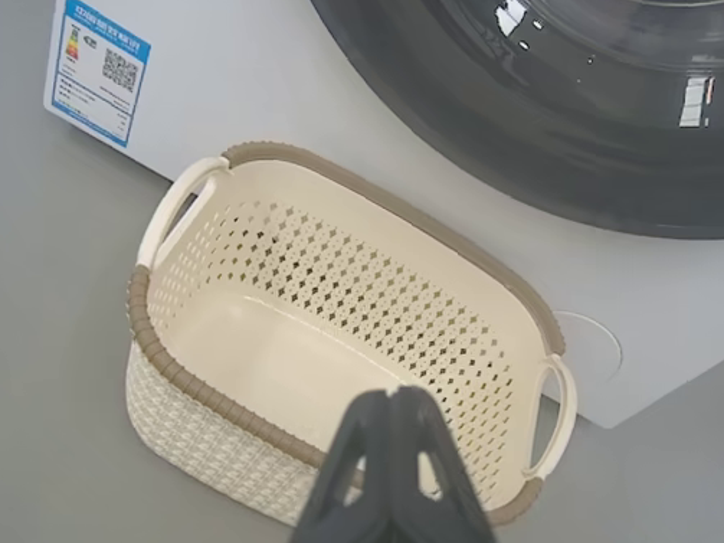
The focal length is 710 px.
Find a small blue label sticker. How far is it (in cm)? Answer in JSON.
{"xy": [101, 54], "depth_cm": 49.0}
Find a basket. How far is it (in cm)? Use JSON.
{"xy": [313, 298], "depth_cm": 56.8}
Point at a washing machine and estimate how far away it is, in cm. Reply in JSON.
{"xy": [682, 22], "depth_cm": 39.2}
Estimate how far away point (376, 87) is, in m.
0.425
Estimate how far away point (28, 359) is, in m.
0.448
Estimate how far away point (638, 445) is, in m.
0.675
